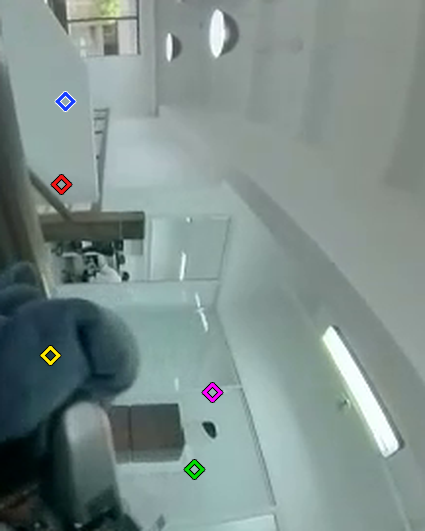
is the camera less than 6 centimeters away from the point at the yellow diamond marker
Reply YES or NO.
NO

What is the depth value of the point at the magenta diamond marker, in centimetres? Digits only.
287

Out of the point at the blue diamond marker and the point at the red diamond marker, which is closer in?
point at the blue diamond marker

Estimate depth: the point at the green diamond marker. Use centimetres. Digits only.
226

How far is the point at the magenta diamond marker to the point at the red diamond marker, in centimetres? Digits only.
237

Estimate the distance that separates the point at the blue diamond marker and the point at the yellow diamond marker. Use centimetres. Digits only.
168

